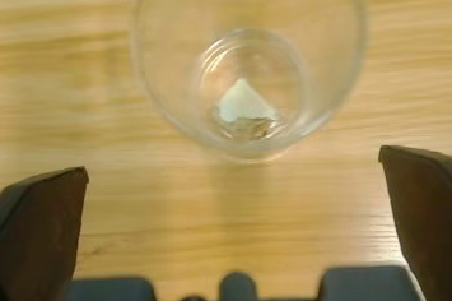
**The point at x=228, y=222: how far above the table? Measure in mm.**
0 millimeters.

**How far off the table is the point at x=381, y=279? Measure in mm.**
139 millimeters.

